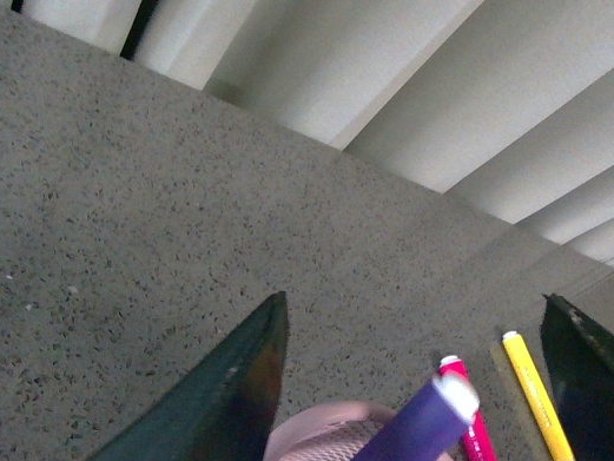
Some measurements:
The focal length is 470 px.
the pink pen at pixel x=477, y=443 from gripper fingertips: 23.5 cm.
